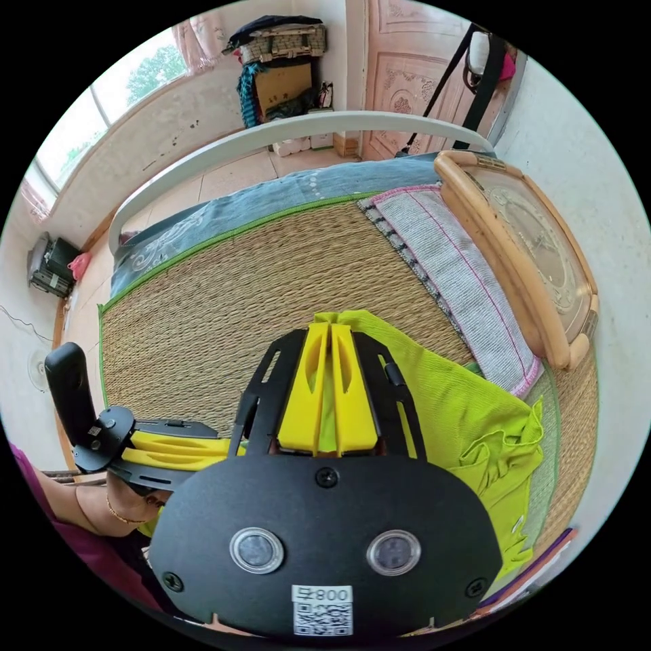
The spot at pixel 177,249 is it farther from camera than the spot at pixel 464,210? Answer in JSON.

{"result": true}

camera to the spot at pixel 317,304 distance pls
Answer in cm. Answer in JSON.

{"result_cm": 24}

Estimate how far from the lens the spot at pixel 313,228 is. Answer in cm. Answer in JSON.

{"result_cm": 27}

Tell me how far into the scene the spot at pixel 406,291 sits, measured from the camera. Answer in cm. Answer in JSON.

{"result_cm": 24}

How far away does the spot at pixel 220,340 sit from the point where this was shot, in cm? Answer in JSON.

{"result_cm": 24}

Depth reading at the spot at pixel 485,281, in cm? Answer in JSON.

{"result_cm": 22}

